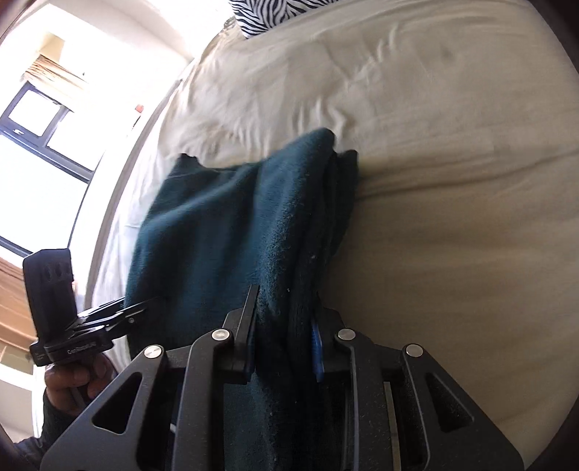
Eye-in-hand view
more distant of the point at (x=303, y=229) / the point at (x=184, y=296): point at (x=184, y=296)
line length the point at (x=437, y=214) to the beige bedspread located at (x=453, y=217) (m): 0.013
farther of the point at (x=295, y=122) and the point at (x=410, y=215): point at (x=295, y=122)
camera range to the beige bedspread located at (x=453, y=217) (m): 0.134
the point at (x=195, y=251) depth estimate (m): 0.195
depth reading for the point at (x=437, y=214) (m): 0.142
